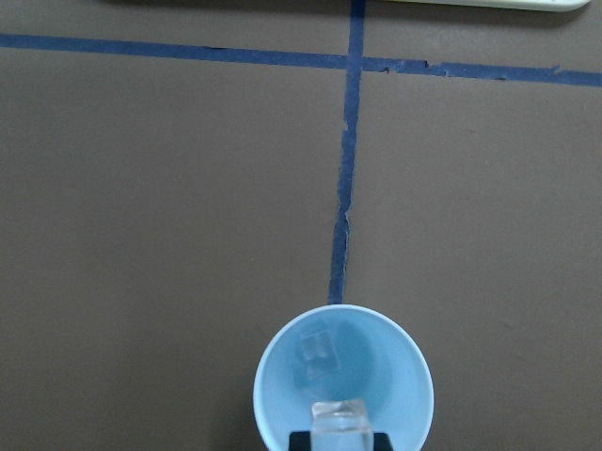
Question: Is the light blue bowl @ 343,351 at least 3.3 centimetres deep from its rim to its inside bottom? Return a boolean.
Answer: True

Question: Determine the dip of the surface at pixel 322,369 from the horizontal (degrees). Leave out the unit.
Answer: 1

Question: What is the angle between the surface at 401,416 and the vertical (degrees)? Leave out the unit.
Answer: 8

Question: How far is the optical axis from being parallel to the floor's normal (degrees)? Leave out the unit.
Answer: 7

